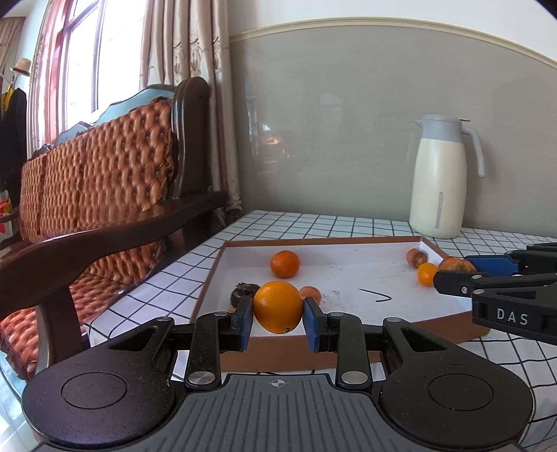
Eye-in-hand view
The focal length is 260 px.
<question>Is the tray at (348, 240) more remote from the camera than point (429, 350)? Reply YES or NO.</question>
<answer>YES</answer>
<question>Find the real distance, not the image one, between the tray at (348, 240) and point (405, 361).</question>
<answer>I'd say 351 mm.</answer>
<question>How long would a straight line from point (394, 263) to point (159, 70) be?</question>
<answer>Around 854 mm, point to point.</answer>
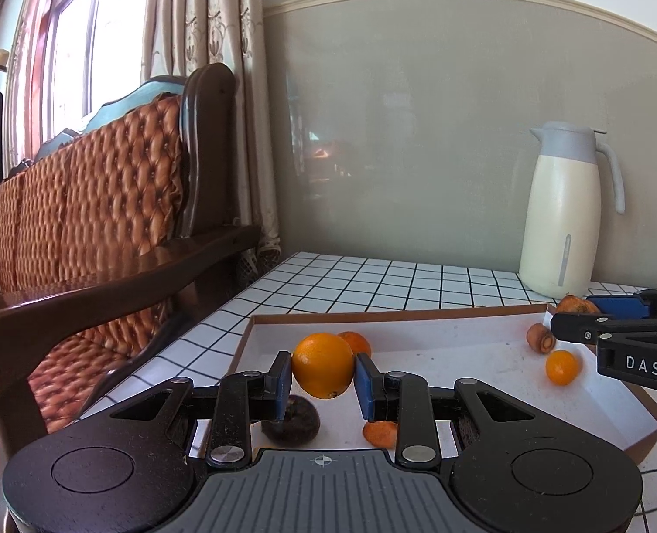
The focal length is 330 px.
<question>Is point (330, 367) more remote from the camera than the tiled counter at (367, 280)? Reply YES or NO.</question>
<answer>NO</answer>
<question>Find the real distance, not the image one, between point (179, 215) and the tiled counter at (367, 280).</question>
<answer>I'd say 350 mm.</answer>
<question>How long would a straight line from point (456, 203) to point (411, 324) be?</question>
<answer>Around 353 mm, point to point.</answer>
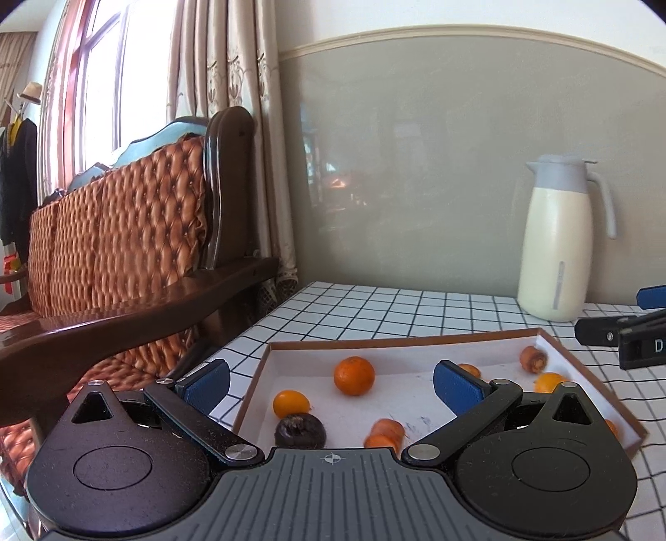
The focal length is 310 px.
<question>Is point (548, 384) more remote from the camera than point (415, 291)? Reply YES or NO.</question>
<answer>NO</answer>
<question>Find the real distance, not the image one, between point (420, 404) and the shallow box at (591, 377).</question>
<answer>I'd say 187 mm.</answer>
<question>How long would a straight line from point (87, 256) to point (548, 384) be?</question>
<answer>Around 1141 mm, point to point.</answer>
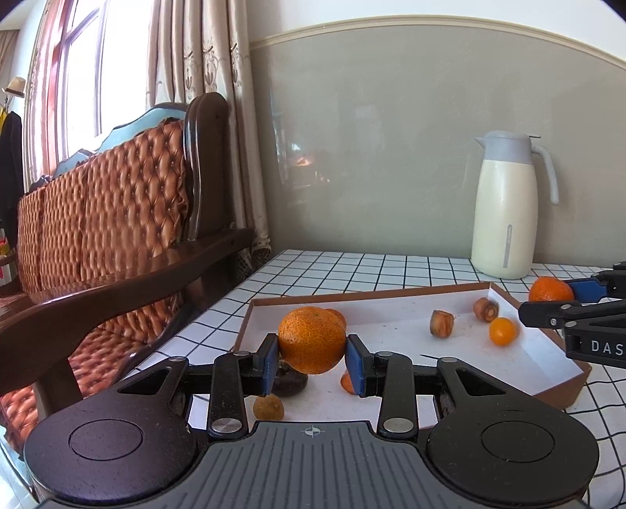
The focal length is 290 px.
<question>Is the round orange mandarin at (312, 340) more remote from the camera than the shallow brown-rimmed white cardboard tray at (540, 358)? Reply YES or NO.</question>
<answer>NO</answer>
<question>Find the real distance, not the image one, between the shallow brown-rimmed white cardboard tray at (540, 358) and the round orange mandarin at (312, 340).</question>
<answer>I'd say 287 mm.</answer>
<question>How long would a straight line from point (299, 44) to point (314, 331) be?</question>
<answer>Around 725 mm, point to point.</answer>
